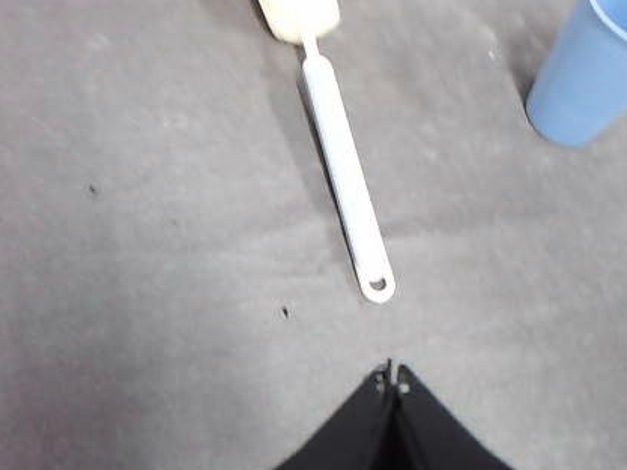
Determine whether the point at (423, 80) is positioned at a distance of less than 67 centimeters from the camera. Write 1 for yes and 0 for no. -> 1
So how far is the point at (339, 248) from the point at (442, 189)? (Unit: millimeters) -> Roughly 87 millimeters.
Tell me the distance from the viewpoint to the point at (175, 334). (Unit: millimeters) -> Looks like 350 millimeters.
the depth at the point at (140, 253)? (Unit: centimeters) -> It's about 36.9 centimeters away.
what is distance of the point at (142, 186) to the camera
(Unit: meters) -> It's about 0.390 meters away.
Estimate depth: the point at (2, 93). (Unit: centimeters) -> The point at (2, 93) sits about 40.3 centimeters away.
